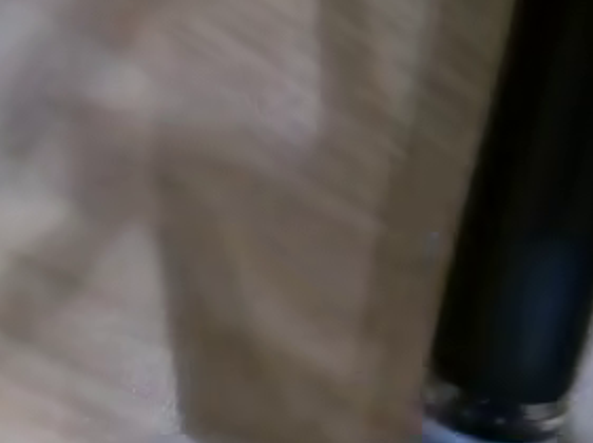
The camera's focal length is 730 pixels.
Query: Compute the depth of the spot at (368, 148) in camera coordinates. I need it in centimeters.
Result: Looks like 13 cm.
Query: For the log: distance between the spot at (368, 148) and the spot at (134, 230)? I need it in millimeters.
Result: Estimated: 43 mm.
